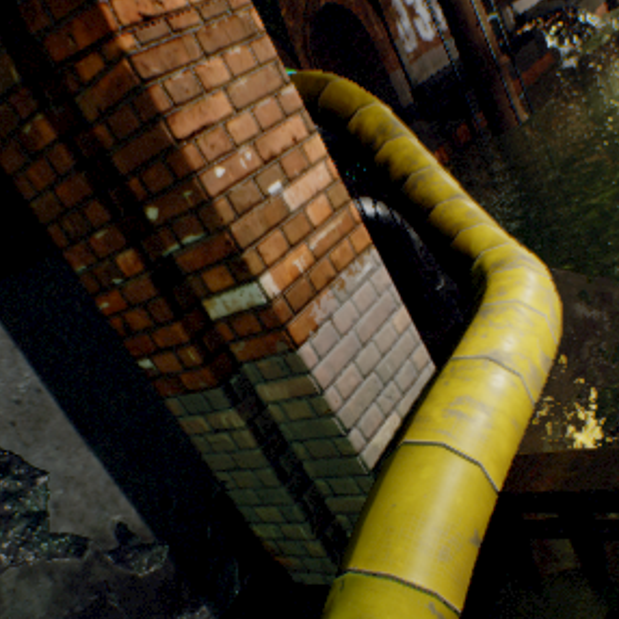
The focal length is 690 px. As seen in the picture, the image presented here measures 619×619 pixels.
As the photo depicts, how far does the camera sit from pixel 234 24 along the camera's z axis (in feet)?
8.25

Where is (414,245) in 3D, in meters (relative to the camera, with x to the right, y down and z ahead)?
(0.94, -0.52, 6.30)

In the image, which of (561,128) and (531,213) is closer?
(531,213)

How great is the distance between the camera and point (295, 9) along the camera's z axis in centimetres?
1888

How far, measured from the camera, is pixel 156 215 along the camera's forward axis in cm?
242

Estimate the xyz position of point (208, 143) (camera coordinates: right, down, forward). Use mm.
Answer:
(-317, -506, 2307)

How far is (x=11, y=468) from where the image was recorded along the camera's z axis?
229cm

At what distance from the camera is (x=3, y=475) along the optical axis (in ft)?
7.42

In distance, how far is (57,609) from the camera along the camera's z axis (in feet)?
7.46

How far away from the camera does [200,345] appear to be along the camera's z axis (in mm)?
2458

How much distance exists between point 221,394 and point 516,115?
18.4m

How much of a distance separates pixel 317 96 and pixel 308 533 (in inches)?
170

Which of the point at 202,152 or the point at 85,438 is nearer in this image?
the point at 202,152

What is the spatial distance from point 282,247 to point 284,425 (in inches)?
26.8

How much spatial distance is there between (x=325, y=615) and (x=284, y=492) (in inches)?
23.2

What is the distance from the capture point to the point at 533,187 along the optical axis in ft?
65.2

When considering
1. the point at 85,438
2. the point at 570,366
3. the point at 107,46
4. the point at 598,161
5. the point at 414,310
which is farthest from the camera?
the point at 598,161

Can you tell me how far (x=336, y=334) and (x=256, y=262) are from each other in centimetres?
42

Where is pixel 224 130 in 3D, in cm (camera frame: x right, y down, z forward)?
(-28, -56, 237)

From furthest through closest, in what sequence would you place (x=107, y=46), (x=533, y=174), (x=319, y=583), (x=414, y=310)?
(x=533, y=174) → (x=414, y=310) → (x=319, y=583) → (x=107, y=46)

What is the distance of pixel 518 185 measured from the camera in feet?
65.8

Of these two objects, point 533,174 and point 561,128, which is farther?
point 561,128

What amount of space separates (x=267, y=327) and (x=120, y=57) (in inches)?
36.5
